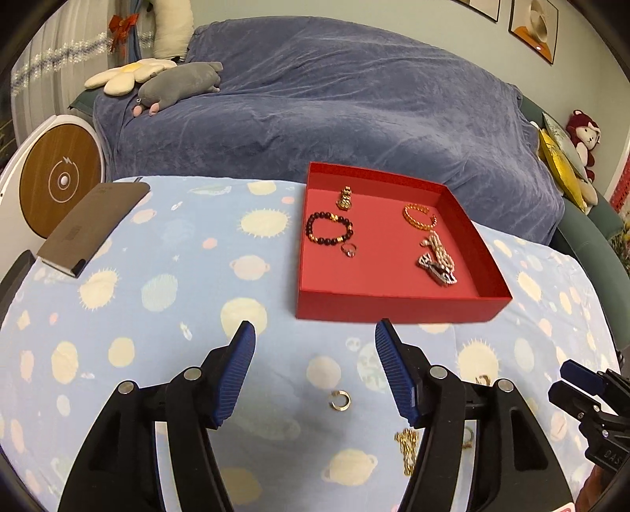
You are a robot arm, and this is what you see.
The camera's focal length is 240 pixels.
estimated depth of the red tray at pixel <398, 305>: 20.8 cm
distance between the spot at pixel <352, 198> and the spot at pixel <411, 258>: 14.1 cm
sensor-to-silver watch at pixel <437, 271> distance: 27.9 cm
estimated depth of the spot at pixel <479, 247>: 27.7 cm
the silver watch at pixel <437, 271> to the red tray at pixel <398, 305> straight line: 10.9 cm
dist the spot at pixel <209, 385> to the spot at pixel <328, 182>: 35.4 cm
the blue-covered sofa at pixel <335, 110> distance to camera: 76.3 cm
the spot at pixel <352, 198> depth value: 37.9 cm
